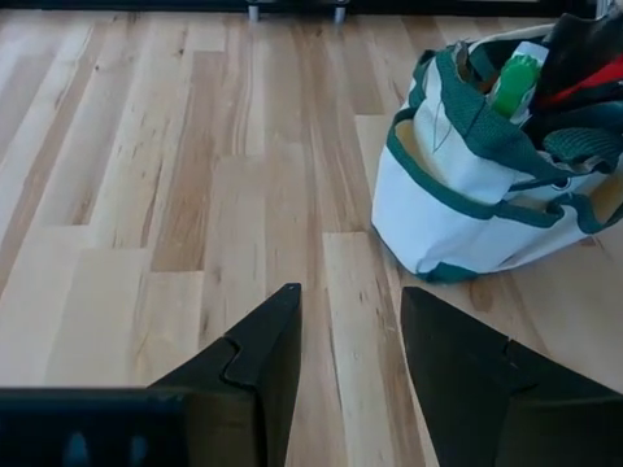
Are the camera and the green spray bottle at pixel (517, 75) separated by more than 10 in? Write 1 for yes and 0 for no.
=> 0
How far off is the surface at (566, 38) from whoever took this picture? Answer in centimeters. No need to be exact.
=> Estimated at 21 cm.
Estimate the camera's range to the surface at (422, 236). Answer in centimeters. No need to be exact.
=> The surface at (422, 236) sits about 27 cm away.
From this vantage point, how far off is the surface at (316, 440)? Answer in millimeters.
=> Depth: 241 mm.
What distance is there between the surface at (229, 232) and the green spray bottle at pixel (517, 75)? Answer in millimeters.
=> Estimated: 222 mm.
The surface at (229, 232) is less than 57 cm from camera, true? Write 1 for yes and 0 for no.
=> 1
